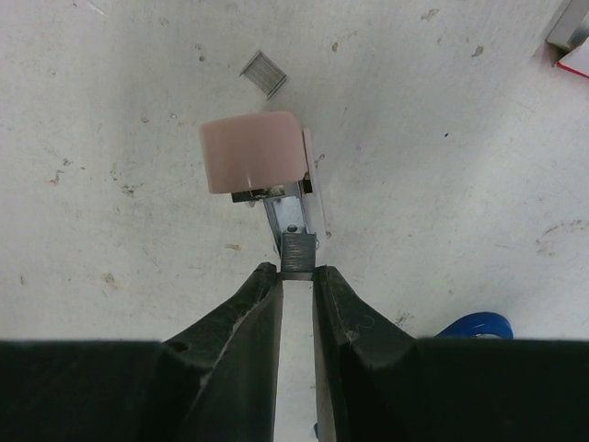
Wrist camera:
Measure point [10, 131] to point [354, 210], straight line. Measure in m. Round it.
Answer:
~0.14 m
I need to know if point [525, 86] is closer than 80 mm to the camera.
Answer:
No
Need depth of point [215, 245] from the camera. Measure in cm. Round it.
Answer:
~19 cm
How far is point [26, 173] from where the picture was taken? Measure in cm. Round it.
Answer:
~16 cm
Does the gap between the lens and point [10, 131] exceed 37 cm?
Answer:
No
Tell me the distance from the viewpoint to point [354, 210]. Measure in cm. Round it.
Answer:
~18 cm
